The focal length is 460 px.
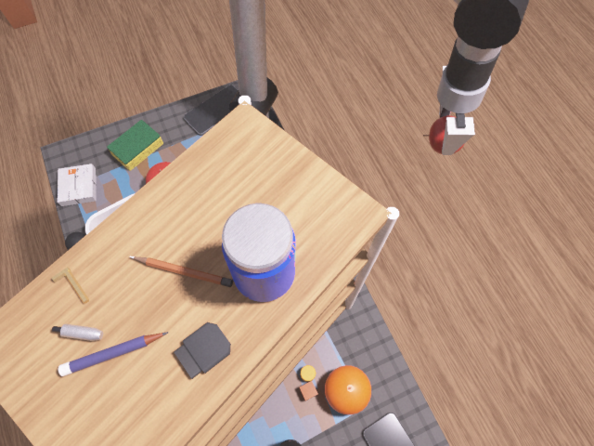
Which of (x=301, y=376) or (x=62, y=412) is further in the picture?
(x=301, y=376)

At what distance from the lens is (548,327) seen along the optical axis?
1.775m

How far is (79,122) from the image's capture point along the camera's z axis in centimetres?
213.6

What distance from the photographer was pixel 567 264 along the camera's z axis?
187.9 cm

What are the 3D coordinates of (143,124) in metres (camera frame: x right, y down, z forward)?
(-0.340, -0.219, 1.011)

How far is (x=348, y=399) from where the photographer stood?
0.752 m

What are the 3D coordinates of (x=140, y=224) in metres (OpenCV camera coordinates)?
(-0.167, 0.001, 0.488)

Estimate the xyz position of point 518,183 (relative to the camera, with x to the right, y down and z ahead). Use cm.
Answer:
(98.4, -17.5, 202.9)

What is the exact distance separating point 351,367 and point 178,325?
0.428 meters

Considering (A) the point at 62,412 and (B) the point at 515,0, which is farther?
(B) the point at 515,0

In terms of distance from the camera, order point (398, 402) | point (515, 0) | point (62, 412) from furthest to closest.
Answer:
point (398, 402)
point (515, 0)
point (62, 412)

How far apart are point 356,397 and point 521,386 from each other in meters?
1.226

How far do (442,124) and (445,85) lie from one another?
118 mm

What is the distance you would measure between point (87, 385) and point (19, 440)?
153.5cm

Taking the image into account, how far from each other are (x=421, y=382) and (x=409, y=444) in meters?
0.967

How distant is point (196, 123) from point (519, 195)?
5.072ft

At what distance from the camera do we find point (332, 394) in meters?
0.763

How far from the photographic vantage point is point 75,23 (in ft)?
7.818

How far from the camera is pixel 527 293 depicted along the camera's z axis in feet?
6.000

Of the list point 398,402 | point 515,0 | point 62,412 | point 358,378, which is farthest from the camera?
point 398,402

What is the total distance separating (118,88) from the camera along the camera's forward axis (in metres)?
2.216

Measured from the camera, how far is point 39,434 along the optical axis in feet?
1.330

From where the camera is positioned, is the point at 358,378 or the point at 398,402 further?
the point at 398,402
